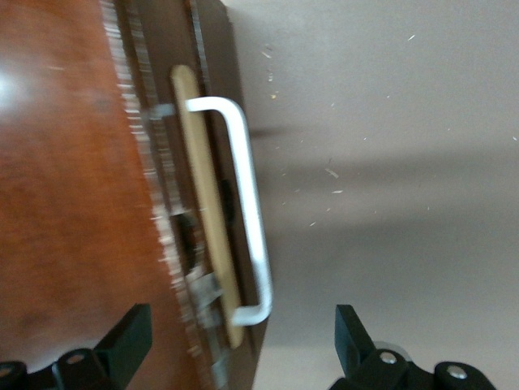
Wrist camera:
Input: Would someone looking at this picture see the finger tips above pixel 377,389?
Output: yes
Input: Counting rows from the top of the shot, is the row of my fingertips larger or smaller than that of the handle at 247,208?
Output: larger
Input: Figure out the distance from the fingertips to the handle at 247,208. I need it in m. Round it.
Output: 0.07
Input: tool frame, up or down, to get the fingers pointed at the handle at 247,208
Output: up
